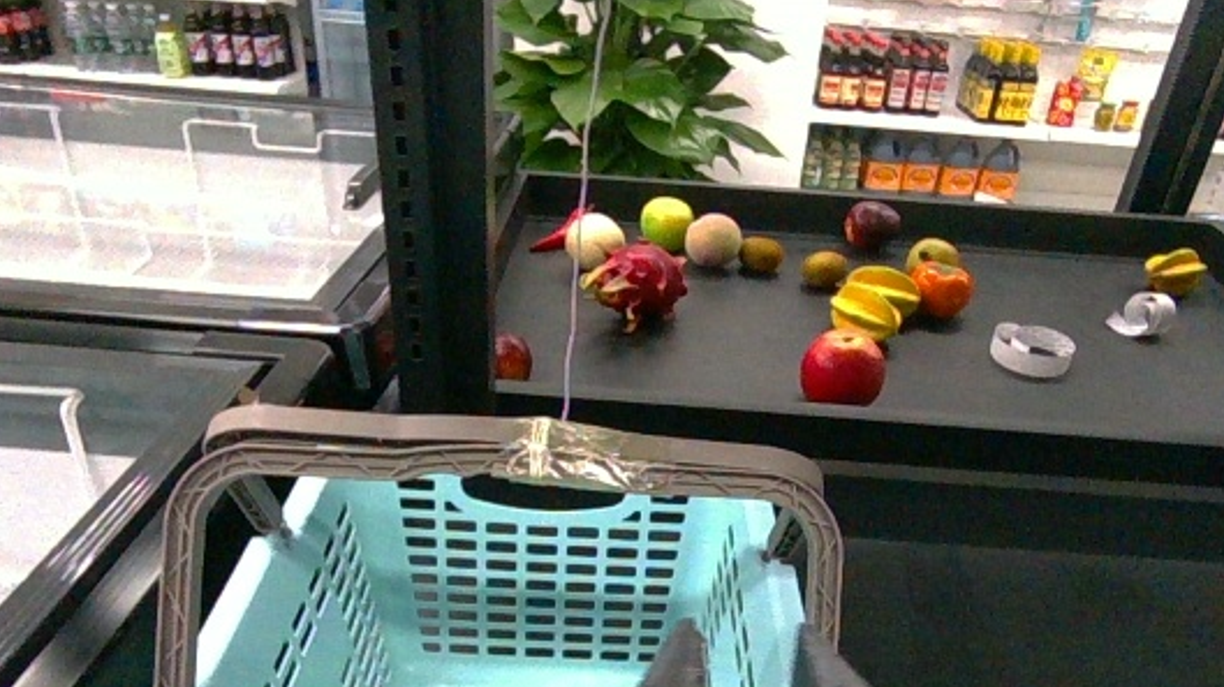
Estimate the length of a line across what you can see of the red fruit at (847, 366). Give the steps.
True size: about 9.4 cm
Opposite edges: (801, 366), (885, 366)
Apparent size = 885 - 801 = 84 px
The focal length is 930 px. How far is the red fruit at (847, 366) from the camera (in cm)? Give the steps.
Depth = focal length * true size / apparent size = 930 * 9.4 / 84 = 104.1 cm
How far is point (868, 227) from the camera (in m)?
1.508
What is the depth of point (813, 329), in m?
1.275
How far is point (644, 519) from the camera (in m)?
0.626
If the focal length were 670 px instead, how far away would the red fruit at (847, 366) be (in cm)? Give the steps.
Depth = focal length * true size / apparent size = 670 * 9.4 / 84 = 75.0 cm
